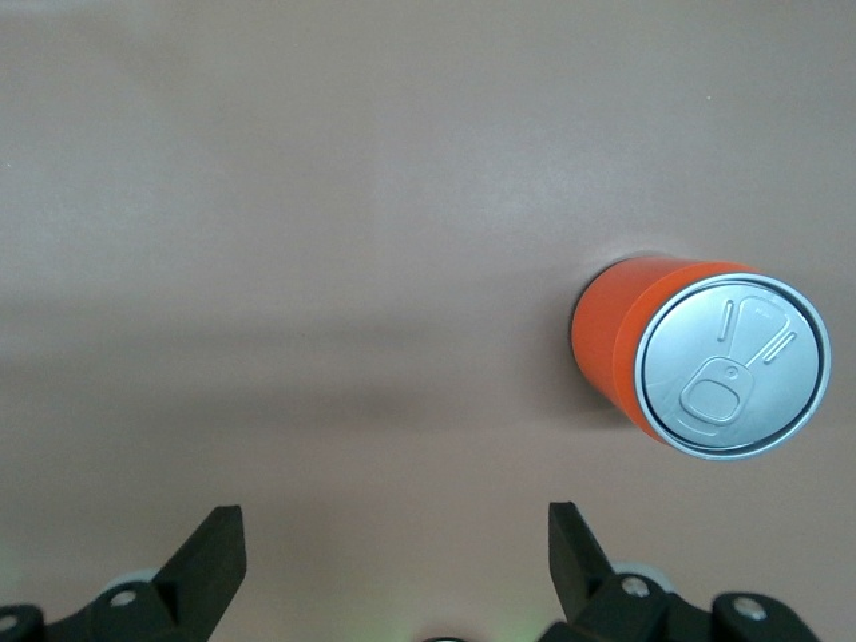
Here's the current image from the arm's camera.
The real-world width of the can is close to 6.5 inches.
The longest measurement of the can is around 9.9 inches.
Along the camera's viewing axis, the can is 17.2 inches out.
